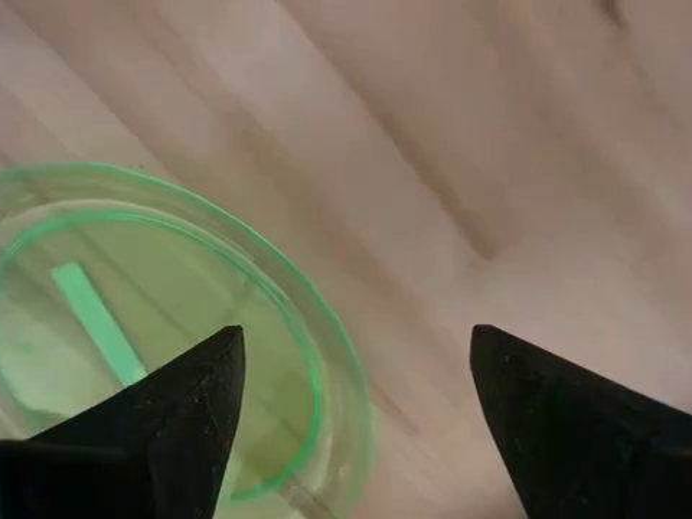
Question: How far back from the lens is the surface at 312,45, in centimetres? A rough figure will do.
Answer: 11 centimetres

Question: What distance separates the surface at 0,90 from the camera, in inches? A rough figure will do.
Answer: 5 inches

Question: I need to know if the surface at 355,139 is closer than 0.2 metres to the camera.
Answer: Yep

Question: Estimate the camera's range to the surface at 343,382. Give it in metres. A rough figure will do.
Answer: 0.15 metres

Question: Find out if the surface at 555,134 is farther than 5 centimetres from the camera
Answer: Yep

